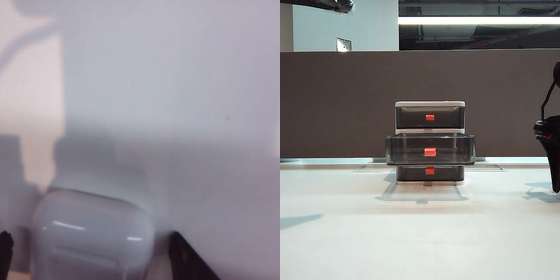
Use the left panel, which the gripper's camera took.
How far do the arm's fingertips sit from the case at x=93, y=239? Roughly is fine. 1cm.
